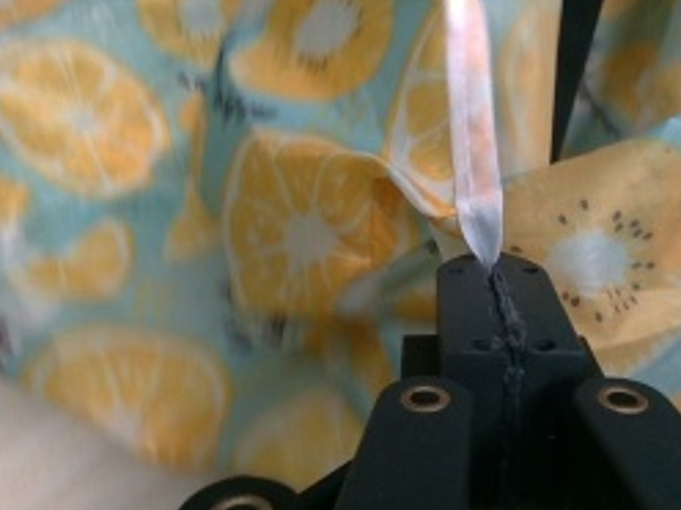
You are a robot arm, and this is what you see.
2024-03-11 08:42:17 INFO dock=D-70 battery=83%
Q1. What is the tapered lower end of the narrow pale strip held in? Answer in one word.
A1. Gripper

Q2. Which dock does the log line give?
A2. The log line gives the dock as D-70.

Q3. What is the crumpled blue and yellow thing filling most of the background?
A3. It looks like a thin piece of printed fabric.

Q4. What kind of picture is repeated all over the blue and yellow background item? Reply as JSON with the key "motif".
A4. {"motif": "fruit slices"}

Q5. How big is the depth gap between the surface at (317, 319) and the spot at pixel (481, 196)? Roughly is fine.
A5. 4 centimetres

